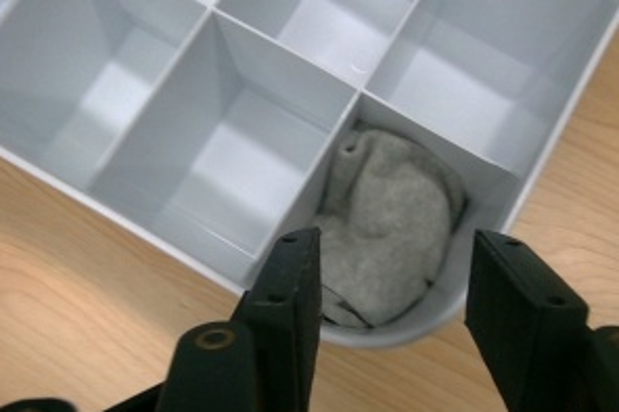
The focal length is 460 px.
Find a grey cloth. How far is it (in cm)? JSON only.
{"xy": [392, 208], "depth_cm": 17.9}
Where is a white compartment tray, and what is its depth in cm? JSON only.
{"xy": [176, 107], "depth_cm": 17.4}
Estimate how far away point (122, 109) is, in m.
0.21
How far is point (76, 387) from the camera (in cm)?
19.5
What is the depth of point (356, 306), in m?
0.18
